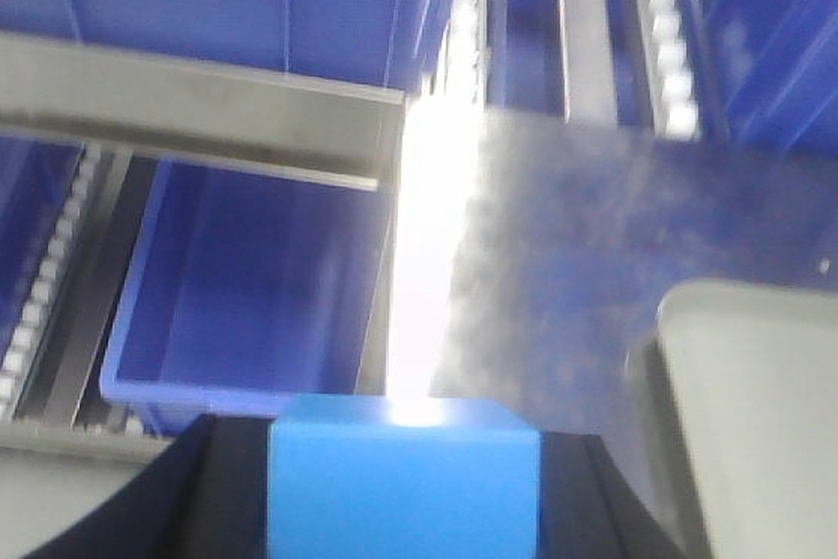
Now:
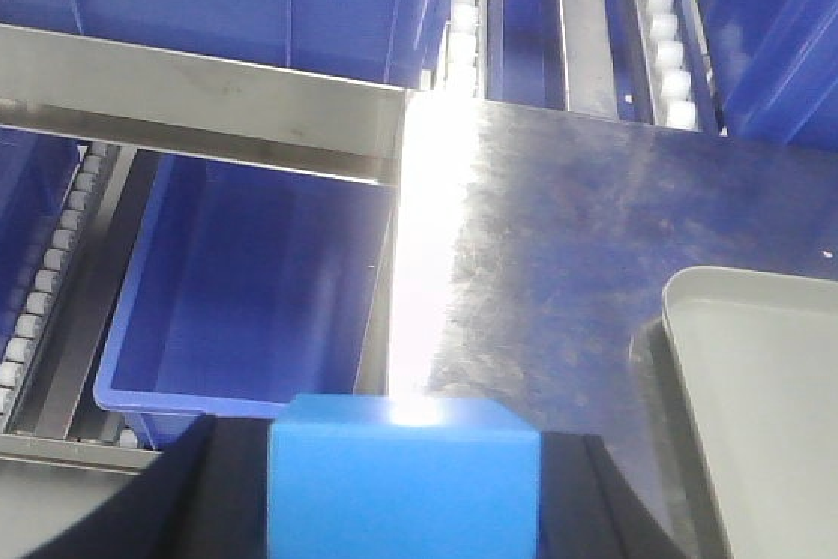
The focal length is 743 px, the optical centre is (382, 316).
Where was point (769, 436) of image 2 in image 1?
[760, 455]
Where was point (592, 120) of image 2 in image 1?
[591, 129]
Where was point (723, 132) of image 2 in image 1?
[724, 135]
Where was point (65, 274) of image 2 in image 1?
[69, 263]
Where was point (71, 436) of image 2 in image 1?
[78, 424]
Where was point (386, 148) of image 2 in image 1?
[386, 152]
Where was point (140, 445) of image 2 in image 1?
[145, 433]
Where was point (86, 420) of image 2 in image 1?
[92, 407]
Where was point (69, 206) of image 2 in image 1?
[72, 193]
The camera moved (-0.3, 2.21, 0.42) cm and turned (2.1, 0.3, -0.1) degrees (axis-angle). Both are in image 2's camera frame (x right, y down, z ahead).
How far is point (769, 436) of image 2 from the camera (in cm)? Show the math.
Match in image 1: (760, 455)
Lens distortion: small
With the camera's turn undone = (760, 455) rotated by (-2.1, -0.3, 0.1) degrees = (758, 484)
Parallax in y = 484 - 436 = 48 px
Pixels from centre = 484 - 316 = 168 px
Depth = (focal length * move down - pixels from centre * move ahead) / parallax = (743 * 2.21 - 168 * 0.42) / 48 = (1642.03 - 70.56) / 48 = 1571.47 / 48 = 32.7 cm
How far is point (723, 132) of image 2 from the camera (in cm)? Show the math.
Match in image 1: (724, 135)
Lens distortion: small
With the camera's turn undone = (724, 135) rotated by (-2.1, -0.3, 0.1) degrees = (717, 165)
Parallax in y = 165 - 132 = 33 px
Pixels from centre = 165 - 316 = -151 px
Depth = (focal length * move down - pixels from centre * move ahead) / parallax = (743 * 2.21 - (-151) * 0.42) / 33 = (1642.03 - (-63.42)) / 33 = 1705.45 / 33 = 51.7 cm
